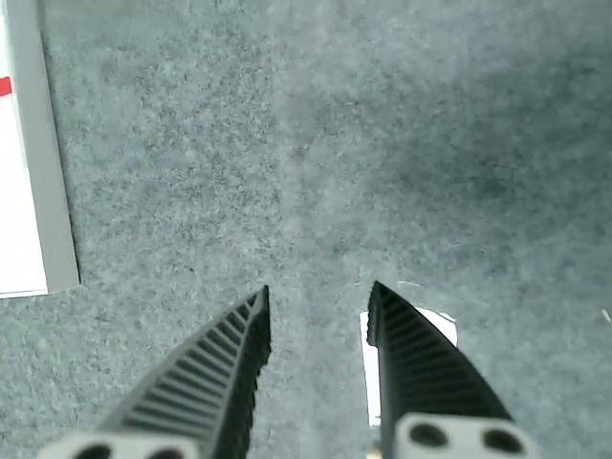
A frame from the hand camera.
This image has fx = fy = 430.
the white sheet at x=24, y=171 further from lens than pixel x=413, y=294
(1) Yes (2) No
1
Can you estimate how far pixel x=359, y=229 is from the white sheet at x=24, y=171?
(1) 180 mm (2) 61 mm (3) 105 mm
1
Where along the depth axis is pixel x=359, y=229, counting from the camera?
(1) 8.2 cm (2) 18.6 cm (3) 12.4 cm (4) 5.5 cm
2
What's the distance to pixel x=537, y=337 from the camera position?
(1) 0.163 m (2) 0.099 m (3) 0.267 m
1
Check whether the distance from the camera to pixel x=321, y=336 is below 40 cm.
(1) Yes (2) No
1
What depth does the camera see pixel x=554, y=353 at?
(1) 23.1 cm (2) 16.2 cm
2
